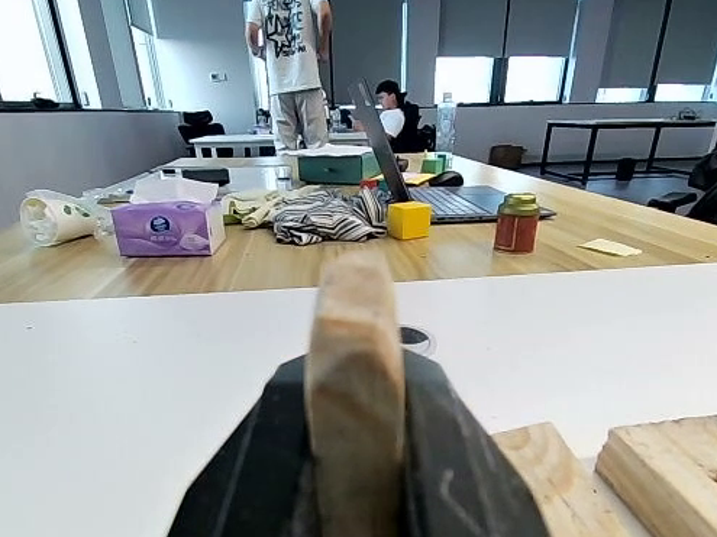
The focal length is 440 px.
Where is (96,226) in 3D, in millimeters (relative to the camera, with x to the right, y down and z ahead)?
(-339, -53, 571)

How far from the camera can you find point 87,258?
48.8cm

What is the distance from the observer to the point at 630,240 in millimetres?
500

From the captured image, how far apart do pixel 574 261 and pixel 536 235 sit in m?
0.090

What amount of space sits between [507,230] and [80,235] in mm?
521

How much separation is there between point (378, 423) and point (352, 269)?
0.090 ft

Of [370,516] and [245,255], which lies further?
[245,255]

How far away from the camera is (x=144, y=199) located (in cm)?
54.8

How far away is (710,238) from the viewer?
0.503 meters

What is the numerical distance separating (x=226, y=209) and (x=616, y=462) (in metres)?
0.554

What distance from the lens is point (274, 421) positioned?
64 millimetres

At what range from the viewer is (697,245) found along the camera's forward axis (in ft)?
1.573

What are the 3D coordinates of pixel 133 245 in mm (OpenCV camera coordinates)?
(-247, -24, 484)

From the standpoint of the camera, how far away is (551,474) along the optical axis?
0.141 meters

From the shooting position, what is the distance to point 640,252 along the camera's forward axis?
46.6cm

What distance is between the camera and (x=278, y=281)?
1.357 ft

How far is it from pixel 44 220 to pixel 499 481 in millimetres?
639

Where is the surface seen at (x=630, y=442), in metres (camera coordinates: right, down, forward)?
(0.098, 0.063, 0.154)

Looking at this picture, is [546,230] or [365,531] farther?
[546,230]

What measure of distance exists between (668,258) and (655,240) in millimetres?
61

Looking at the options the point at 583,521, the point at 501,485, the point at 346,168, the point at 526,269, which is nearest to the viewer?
the point at 501,485

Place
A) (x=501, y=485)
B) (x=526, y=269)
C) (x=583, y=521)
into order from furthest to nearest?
(x=526, y=269), (x=583, y=521), (x=501, y=485)

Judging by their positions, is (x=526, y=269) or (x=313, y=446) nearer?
(x=313, y=446)
